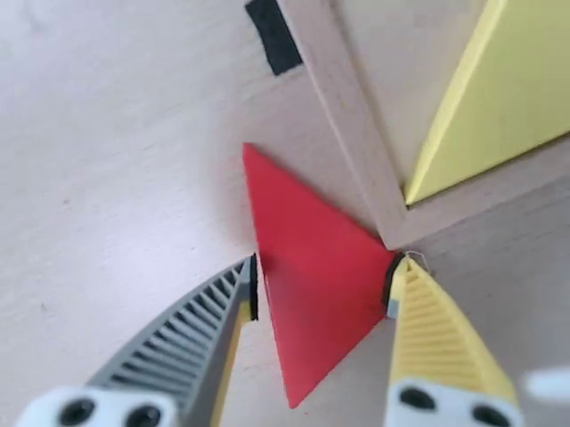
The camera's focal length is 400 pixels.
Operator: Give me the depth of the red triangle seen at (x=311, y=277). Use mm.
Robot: 125
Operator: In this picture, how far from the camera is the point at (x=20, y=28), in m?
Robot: 0.106
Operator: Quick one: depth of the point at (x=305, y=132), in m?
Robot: 0.114
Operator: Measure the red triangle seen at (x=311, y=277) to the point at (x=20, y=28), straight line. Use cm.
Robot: 10.5
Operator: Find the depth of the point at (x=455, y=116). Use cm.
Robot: 10.6
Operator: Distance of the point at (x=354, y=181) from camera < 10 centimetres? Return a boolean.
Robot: false
